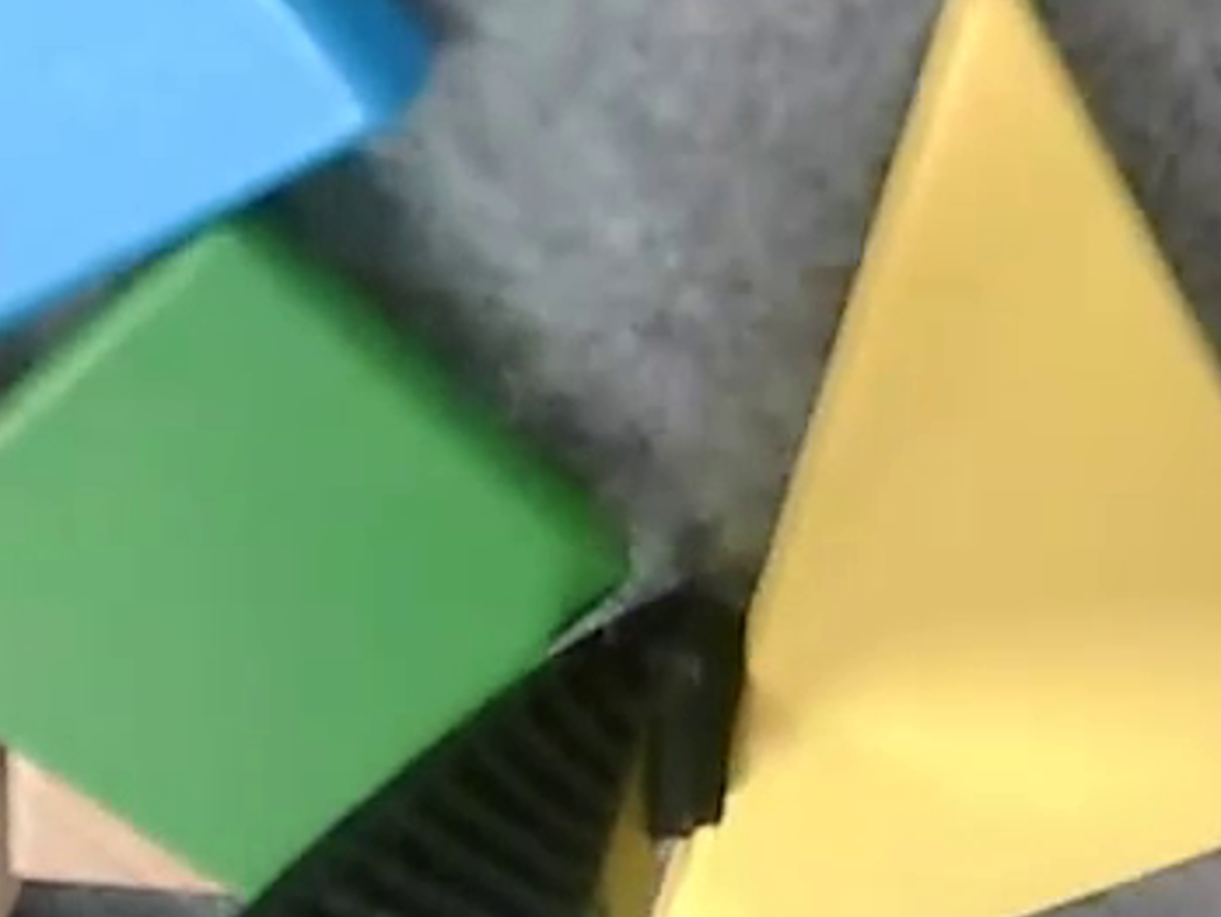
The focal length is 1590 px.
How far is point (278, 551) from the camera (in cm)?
10.2
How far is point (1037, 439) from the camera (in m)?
0.099
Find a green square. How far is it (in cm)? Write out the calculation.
Pixel: (236, 554)
Opposite edges: (39, 760), (432, 367)
Apparent size = sqrt((432 - 39)**2 + (760 - 367)**2) = 556 px
Actual size ~ 3.8 cm
Depth = focal length * actual size / apparent size = 1590 * 3.8 / 556 = 10.9 cm
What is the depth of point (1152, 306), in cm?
9.3
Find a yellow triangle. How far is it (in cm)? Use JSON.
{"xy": [1058, 666], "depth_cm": 10.9}
